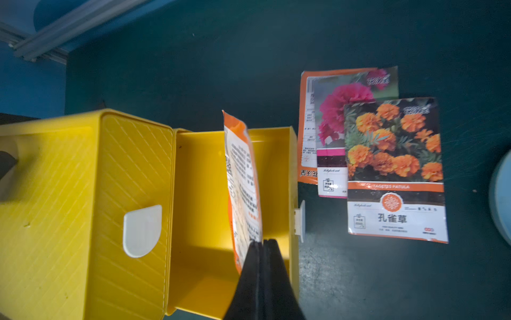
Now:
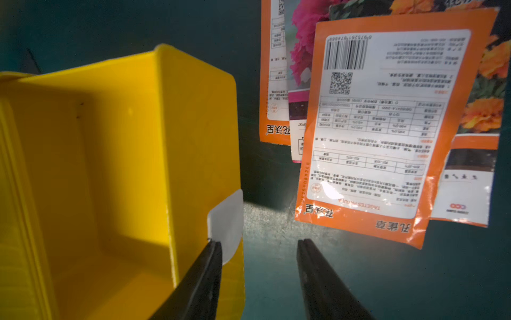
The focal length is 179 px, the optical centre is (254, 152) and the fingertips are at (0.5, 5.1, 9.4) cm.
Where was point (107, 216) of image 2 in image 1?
[182, 230]
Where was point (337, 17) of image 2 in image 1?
[348, 111]
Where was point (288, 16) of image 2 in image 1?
[317, 106]
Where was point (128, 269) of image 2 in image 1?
[197, 274]
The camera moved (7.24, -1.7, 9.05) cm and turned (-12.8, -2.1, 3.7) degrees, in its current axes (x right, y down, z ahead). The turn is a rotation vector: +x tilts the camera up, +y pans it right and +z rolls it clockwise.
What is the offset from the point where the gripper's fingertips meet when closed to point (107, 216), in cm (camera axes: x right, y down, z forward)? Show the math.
In image 1: (182, 230)
Lens distortion: small
With the camera's turn undone = (182, 230) rotated by (12.8, 2.1, -3.7) degrees = (198, 189)
Shift in x = 198 - 107 = 91 px
Pixels from centre = 198 - 254 = -56 px
Depth = (focal length · move right - pixels from centre · move ahead) / shift = (179 · 7.24 - (-56) · 9.05) / 91 = (1295.96 - (-506.8)) / 91 = 1802.76 / 91 = 19.8 cm
Right of the camera ≈ -16.3 cm
Down from the camera ≈ 6.6 cm
Offset = (right, down, depth) - fingertips = (-16.3, 6.6, 19.8) - (0.5, 5.1, 9.4) = (-16.8, 1.5, 10.4) cm
Would closing now pinch that exact spot? no
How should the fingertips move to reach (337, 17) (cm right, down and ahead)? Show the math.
In image 1: (348, 111)
Lens distortion: small, but non-square pixels can throw off triangulation
Depth ≈ 15.4 cm
Right of the camera ≈ 7.2 cm
Down from the camera ≈ -10.8 cm
Offset = (right, down, depth) - fingertips = (7.2, -10.8, 15.4) - (0.5, 5.1, 9.4) = (6.7, -15.9, 6.0) cm
Would closing now pinch that exact spot? no
